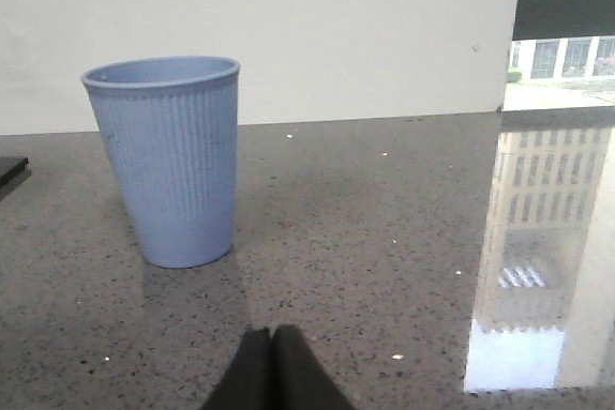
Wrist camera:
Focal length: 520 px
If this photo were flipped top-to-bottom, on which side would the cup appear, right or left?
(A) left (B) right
(A) left
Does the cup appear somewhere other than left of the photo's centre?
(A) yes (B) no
(B) no
